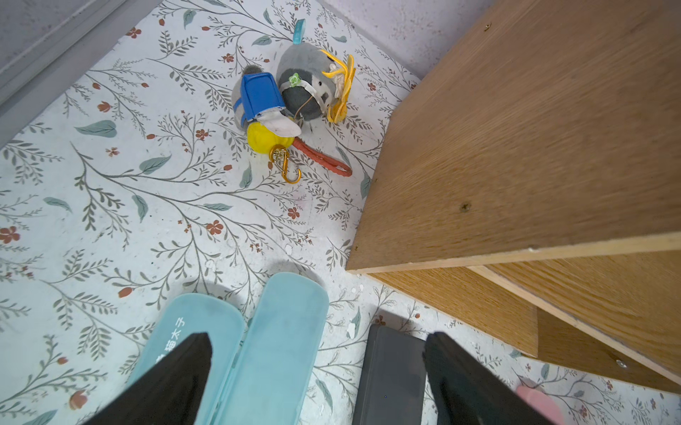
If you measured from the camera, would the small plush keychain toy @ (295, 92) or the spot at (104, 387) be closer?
spot at (104, 387)
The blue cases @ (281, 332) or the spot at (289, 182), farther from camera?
spot at (289, 182)
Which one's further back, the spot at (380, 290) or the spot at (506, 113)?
spot at (380, 290)
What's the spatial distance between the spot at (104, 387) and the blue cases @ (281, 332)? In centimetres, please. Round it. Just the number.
15
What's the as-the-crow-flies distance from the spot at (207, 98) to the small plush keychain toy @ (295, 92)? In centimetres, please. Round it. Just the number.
11
